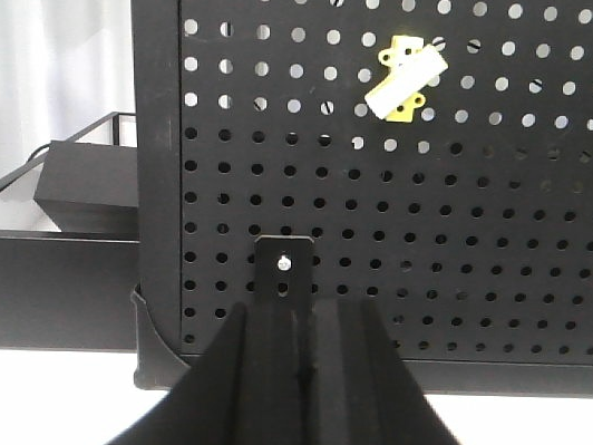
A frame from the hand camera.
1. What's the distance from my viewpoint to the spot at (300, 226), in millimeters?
276 mm.
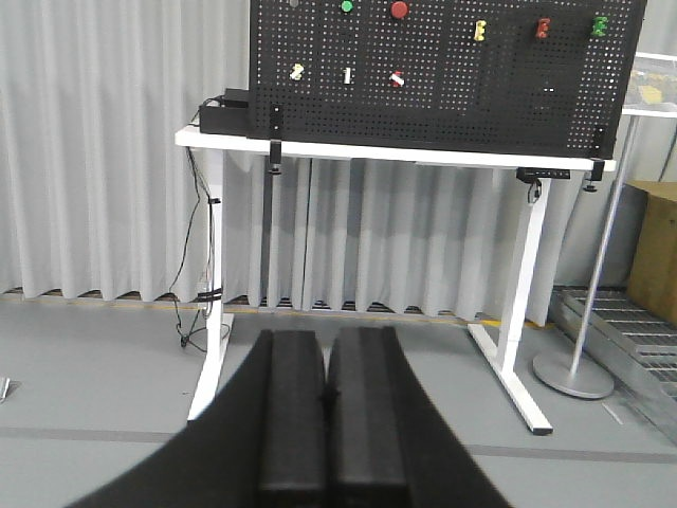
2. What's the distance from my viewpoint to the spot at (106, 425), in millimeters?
1496 mm.
